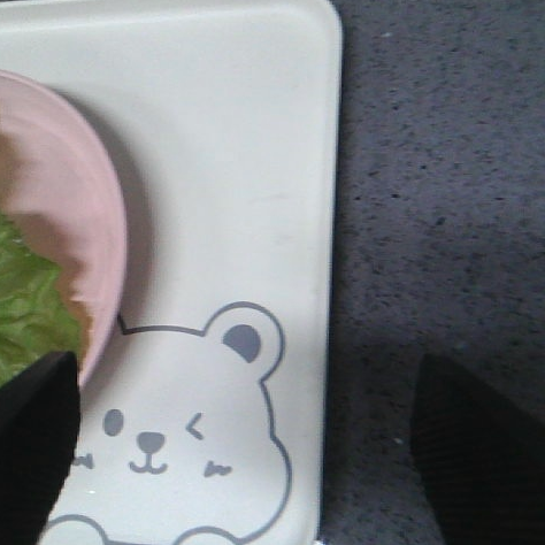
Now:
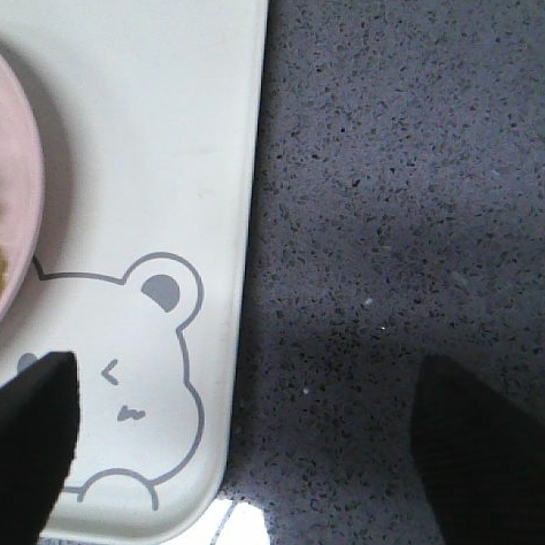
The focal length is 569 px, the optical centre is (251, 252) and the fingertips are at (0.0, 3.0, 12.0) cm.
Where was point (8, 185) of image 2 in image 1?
[91, 243]
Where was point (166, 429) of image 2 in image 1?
[253, 485]
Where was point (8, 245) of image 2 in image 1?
[92, 301]
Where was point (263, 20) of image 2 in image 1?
[338, 63]
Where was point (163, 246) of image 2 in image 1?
[243, 296]
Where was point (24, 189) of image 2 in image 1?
[107, 245]
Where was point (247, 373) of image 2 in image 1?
[334, 425]
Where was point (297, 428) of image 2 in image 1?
[390, 482]
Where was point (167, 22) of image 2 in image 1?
[239, 72]
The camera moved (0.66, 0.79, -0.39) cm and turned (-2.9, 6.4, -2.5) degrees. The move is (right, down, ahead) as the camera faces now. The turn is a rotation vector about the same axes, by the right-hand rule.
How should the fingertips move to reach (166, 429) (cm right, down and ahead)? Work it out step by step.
In image 1: (253, 485)
Lens distortion: small
Without the rotation = (253, 485) rotated by (2.9, -6.4, 2.5) degrees = (180, 452)
Disparity in y = 452 - 429 = 23 px
Pixels from centre = 452 - 252 = 200 px
Depth = (focal length * move down - pixels from centre * move ahead) / disparity = (569 * 0.79 - 200 * (-0.39)) / 23 = (449.51 - (-78)) / 23 = 527.51 / 23 = 22.9 cm
Right of the camera = (x - centre x) * depth / focal length = (166 - 251) * 22.9 / 569 = -3.4 cm
Down from the camera = (y - centre y) * depth / focal length = (429 - 252) * 22.9 / 569 = 7.1 cm
Offset = (right, down, depth) - fingertips = (-3.4, 7.1, 22.9) - (0.0, 3.0, 12.0) = (-3.4, 4.1, 10.9) cm
Between the fingers? no
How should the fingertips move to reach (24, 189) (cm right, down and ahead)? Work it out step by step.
In image 1: (107, 245)
Lens distortion: small
Without the rotation = (107, 245) rotated by (2.9, -6.4, 2.5) degrees = (38, 207)
Disparity in y = 207 - 189 = 18 px
Pixels from centre = 207 - 252 = -45 px
Depth = (focal length * move down - pixels from centre * move ahead) / disparity = (569 * 0.79 - (-45) * (-0.39)) / 18 = (449.51 - 17.55) / 18 = 431.96 / 18 = 24.0 cm
Right of the camera = (x - centre x) * depth / focal length = (24 - 251) * 24.0 / 569 = -9.6 cm
Down from the camera = (y - centre y) * depth / focal length = (189 - 252) * 24.0 / 569 = -2.7 cm
Offset = (right, down, depth) - fingertips = (-9.6, -2.7, 24.0) - (0.0, 3.0, 12.0) = (-9.6, -5.7, 12.0) cm
Between the fingers? no
